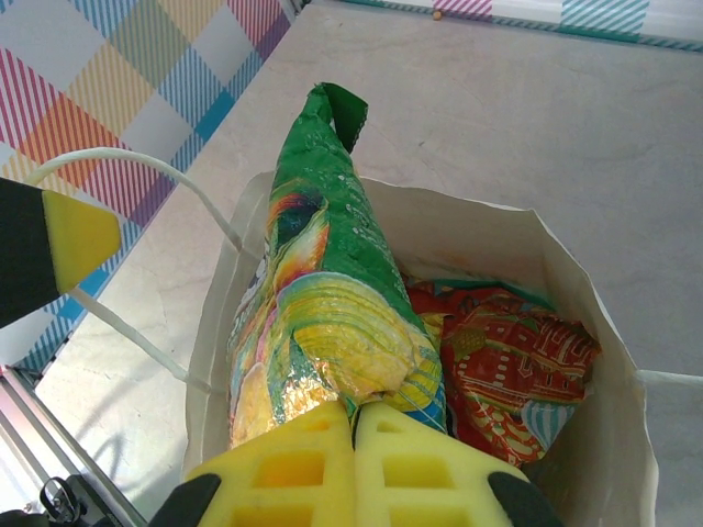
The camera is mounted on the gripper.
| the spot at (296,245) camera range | 4.5 inches |
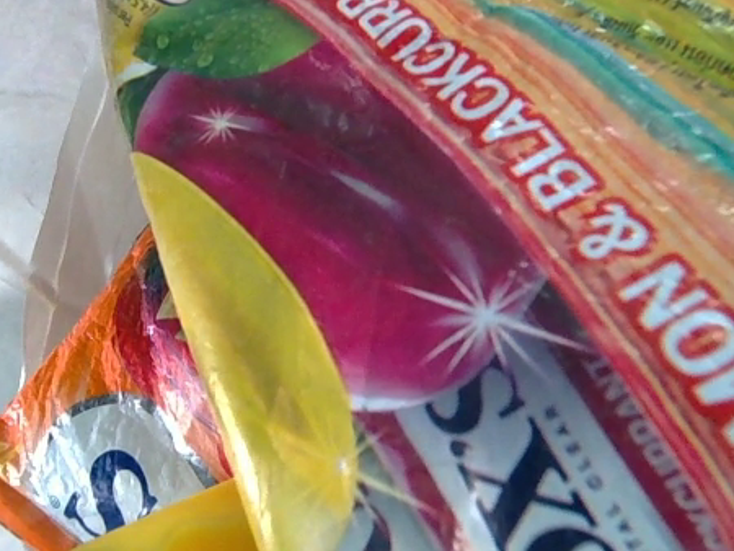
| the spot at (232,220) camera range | 2.7 inches |
